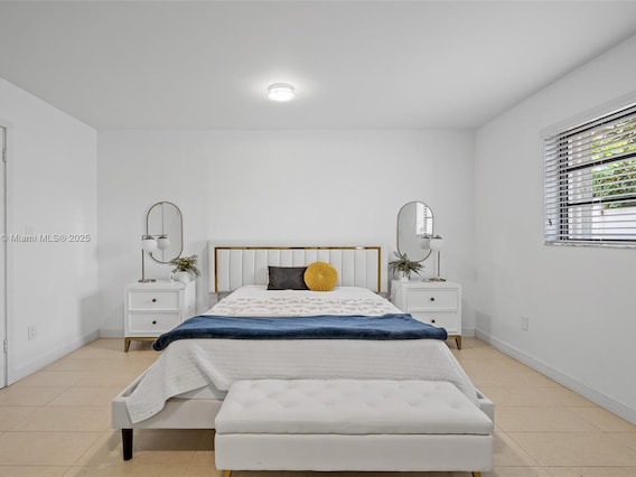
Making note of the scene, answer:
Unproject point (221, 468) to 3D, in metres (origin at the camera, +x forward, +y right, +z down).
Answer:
(1.79, -0.44, 1.05)

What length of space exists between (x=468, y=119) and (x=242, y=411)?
154 inches

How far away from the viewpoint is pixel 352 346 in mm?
2381

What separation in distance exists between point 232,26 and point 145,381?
2.18 m

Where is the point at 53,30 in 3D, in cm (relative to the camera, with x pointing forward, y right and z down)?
(244, -167, -131)

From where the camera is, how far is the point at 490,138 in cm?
454

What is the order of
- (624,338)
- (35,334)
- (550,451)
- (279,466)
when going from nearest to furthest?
(279,466) → (550,451) → (624,338) → (35,334)

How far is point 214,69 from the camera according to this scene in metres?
3.06

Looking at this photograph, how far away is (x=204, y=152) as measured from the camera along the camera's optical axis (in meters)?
4.78

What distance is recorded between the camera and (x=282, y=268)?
4469mm

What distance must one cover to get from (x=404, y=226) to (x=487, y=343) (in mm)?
1618

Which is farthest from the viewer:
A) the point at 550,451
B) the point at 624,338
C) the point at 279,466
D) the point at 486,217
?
the point at 486,217

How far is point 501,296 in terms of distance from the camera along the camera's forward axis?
4.34 meters

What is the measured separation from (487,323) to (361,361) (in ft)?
9.28

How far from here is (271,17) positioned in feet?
7.65

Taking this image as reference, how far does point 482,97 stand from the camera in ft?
12.3

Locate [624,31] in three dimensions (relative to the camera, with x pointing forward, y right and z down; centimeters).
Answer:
(260, 195, -132)

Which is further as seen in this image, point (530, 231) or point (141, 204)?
point (141, 204)

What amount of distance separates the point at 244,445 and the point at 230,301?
1848 millimetres

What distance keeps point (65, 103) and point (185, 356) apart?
9.90ft

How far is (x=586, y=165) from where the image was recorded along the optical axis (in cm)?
316

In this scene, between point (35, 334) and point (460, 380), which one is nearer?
point (460, 380)

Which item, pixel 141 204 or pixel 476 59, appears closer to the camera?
pixel 476 59
